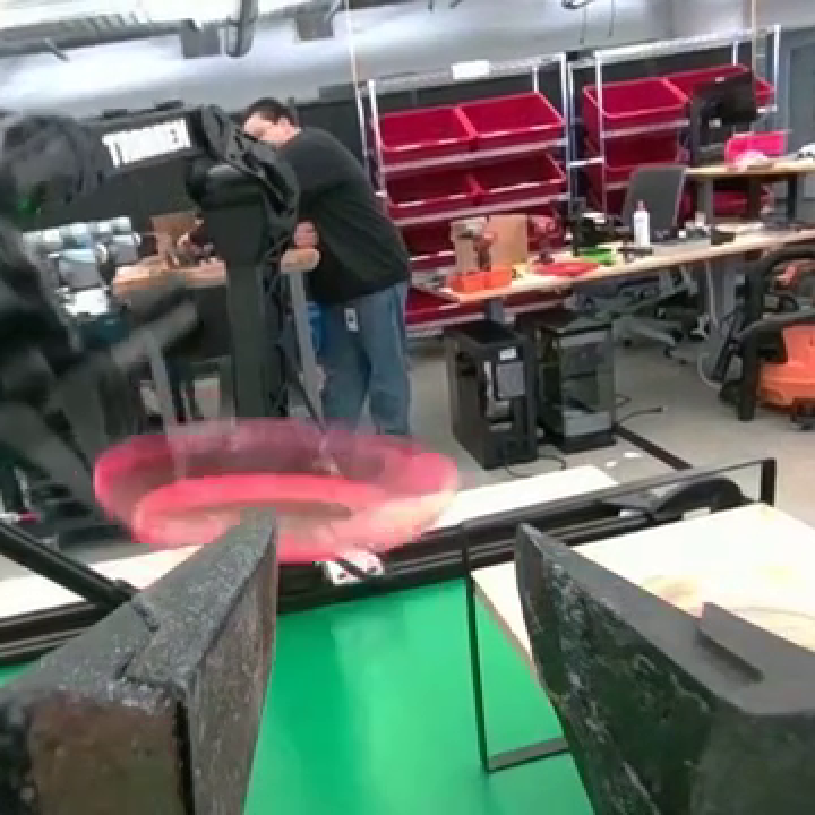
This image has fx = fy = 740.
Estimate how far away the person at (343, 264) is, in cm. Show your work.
True span: about 35.5 cm
Edge pixels: (308, 274), (404, 247)
Span in pixels = sqrt((404 - 308)^2 + (274 - 247)^2) = 100 px
Distance from the camera = focal length * true span / span in pixels = 740 * 35.5 / 100 = 262.7 cm
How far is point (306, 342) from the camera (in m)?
2.720
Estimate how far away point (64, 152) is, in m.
0.430
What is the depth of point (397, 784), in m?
0.460
